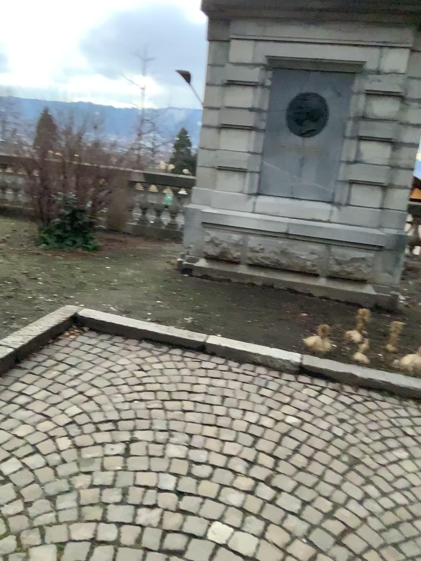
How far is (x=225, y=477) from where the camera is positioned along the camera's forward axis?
2.18m

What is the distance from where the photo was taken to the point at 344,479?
227 centimetres

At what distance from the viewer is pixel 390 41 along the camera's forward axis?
4.36m

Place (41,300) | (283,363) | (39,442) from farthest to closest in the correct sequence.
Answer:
(41,300), (283,363), (39,442)

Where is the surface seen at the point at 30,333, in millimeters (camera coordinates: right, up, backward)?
(-1249, -410, -3232)

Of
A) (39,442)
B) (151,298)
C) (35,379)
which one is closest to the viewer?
(39,442)

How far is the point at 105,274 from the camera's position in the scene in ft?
15.6

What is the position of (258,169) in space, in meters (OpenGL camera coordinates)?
(0.52, 1.13, -4.94)

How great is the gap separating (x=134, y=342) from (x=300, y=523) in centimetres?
191

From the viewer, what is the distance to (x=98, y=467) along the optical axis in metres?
2.15

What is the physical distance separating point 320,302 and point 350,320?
2.01 ft

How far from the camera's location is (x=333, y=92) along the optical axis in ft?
15.2

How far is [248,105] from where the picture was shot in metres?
4.79

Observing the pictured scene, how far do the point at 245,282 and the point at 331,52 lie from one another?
242cm

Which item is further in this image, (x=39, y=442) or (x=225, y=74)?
(x=225, y=74)

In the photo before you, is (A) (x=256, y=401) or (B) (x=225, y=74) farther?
(B) (x=225, y=74)

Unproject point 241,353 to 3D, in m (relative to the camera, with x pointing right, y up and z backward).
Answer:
(0.23, -0.58, -3.42)

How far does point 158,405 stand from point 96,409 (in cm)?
35

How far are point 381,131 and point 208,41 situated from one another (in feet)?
6.54

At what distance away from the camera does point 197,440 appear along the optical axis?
2.44 meters

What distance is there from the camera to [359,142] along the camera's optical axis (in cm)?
458

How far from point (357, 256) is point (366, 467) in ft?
9.09

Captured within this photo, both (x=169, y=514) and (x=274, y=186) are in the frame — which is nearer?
(x=169, y=514)
